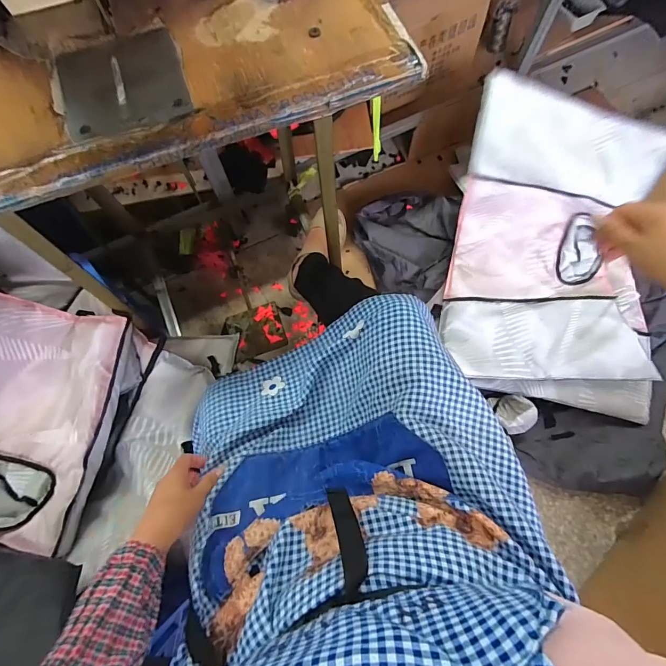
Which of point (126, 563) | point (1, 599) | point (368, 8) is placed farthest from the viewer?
point (1, 599)

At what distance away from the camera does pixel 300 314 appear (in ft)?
3.744

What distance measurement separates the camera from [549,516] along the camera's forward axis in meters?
0.945

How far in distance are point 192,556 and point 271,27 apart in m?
0.623

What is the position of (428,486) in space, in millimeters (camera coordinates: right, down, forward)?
(111, 178, 433)

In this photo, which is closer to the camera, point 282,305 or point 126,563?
point 126,563

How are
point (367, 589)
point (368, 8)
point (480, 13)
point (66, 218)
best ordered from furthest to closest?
point (480, 13) > point (66, 218) > point (368, 8) > point (367, 589)

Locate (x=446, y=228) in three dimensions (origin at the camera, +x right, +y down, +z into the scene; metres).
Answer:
(0.353, -0.323, 1.157)

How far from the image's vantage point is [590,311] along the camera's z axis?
981 millimetres

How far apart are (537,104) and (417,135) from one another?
0.398 metres

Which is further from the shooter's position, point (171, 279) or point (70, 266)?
point (171, 279)

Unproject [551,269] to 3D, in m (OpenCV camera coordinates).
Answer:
(0.601, -0.175, 1.022)

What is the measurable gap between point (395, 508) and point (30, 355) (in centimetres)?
76.8

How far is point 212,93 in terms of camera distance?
39.8 cm

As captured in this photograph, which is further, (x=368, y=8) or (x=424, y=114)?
(x=424, y=114)

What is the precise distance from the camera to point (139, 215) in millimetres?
1107

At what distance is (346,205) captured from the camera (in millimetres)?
1172

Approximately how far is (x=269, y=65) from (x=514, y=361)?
859mm

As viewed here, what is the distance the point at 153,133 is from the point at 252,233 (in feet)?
2.698

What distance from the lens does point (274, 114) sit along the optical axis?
388mm

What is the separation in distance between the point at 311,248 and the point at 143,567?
69.0 centimetres

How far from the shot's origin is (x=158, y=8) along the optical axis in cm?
44.4

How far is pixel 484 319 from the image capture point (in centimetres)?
100.2
